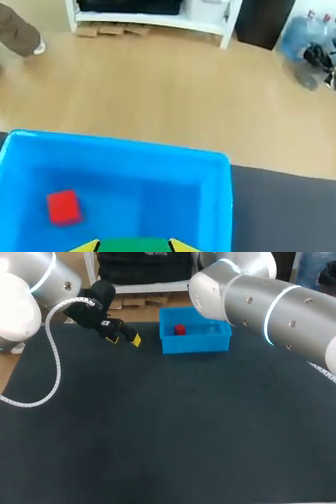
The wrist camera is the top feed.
depth from camera for the blue box located at (23, 189)
Measure in meters. Roughly is fine.
0.2
Determine whether the red cube located at (63, 208) is positioned at a distance of less than 0.28 m from the camera.
Yes
Please compare the spot at (67, 55) and the spot at (63, 183) and say which is nearer to the camera.
spot at (63, 183)
What is the depth value of the spot at (83, 139) (meters)? Roughly is fine.
0.2
